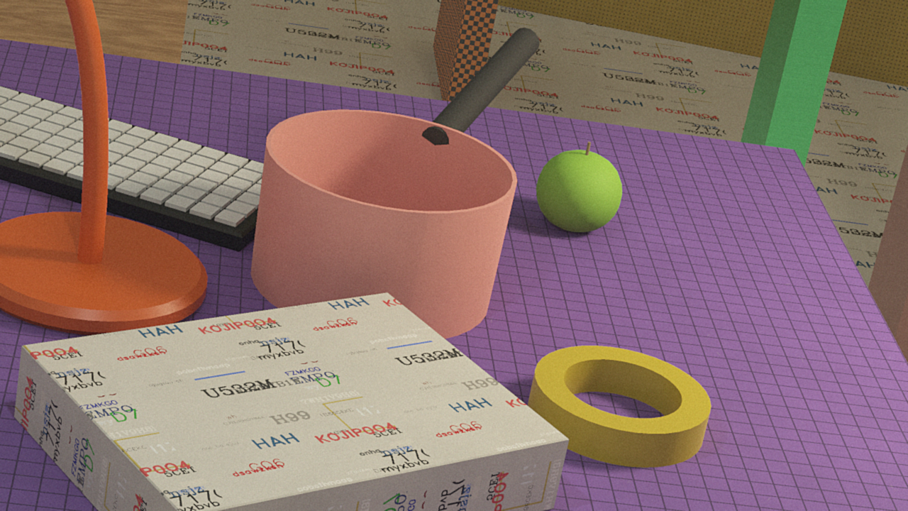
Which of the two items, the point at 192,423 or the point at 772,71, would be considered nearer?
the point at 192,423

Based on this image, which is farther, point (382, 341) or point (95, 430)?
point (382, 341)

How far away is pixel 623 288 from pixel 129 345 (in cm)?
44.0

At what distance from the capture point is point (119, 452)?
3.965 feet

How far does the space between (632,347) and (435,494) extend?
31.7 cm

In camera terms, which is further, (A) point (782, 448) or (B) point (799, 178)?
(B) point (799, 178)

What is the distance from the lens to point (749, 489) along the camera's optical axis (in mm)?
1388

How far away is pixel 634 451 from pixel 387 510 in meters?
0.20

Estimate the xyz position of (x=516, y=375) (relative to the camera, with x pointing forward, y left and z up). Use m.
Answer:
(1.472, -0.040, -0.078)

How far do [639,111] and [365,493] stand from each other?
302.3 cm

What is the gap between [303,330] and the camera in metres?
1.37

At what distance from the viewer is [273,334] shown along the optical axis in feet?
4.46

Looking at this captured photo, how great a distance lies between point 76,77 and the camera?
181.3cm

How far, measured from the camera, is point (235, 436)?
124.1cm

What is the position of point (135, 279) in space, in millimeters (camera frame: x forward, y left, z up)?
(1461, 205, -16)

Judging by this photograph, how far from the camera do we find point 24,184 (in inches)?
63.09

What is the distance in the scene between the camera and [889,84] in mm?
4604
